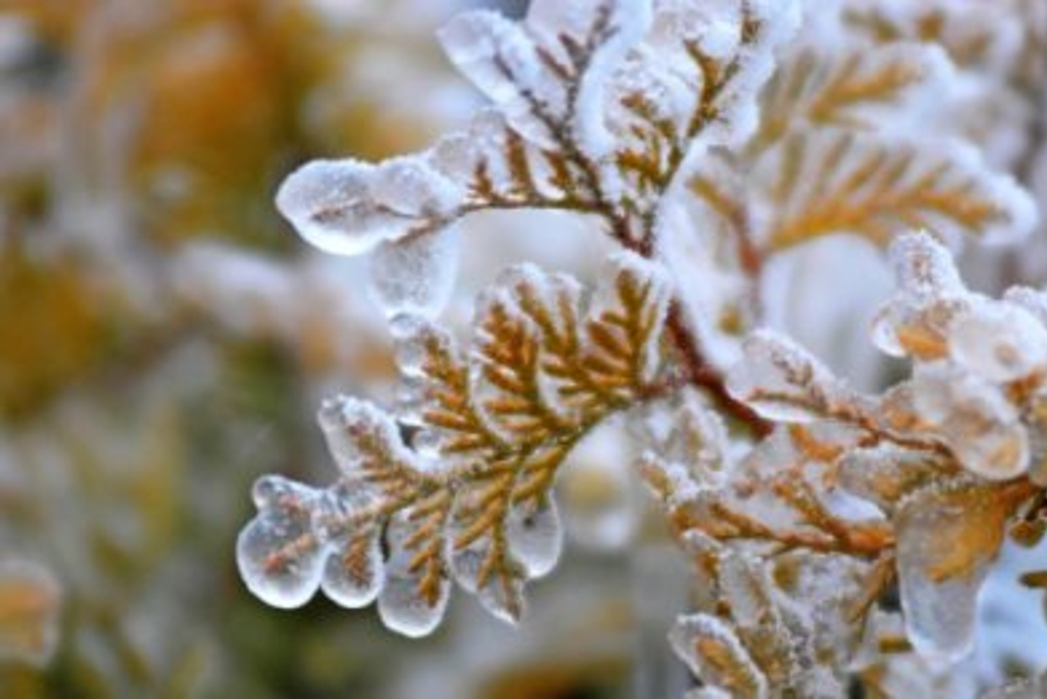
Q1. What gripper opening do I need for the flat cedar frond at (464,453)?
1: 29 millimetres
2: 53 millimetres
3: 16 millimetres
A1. 1

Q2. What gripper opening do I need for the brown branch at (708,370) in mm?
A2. 3 millimetres

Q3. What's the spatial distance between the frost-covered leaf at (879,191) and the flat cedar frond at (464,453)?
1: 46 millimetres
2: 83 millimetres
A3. 2

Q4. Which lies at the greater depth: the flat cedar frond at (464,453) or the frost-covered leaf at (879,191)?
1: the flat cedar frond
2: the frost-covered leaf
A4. 2

